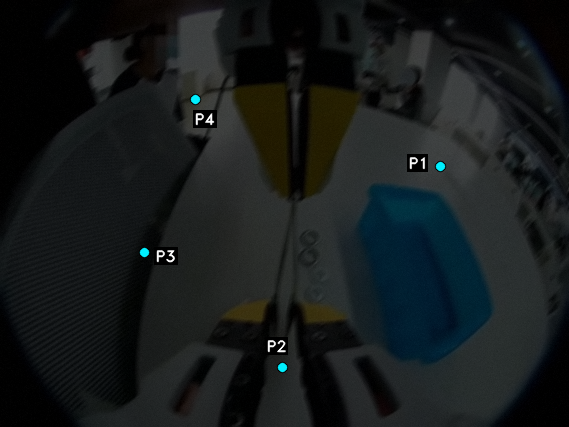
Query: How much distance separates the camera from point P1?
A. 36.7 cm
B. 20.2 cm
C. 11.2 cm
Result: A
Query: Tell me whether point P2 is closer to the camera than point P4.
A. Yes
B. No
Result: A
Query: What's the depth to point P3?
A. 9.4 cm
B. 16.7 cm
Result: B
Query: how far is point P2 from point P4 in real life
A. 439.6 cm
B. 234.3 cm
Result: A
